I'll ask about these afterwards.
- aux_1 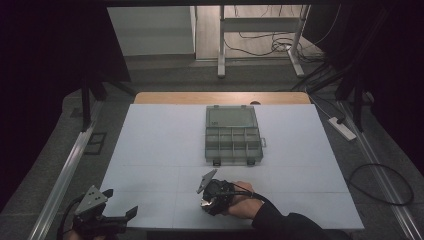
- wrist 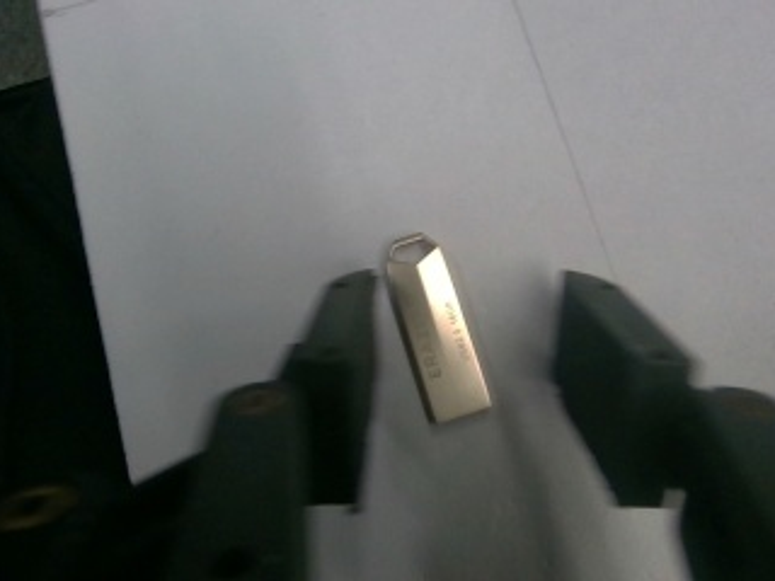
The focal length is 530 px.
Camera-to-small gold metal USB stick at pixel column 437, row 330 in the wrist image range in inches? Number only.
4.3
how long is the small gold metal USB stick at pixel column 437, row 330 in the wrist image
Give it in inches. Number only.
1.6
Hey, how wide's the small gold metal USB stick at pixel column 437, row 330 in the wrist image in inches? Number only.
0.5
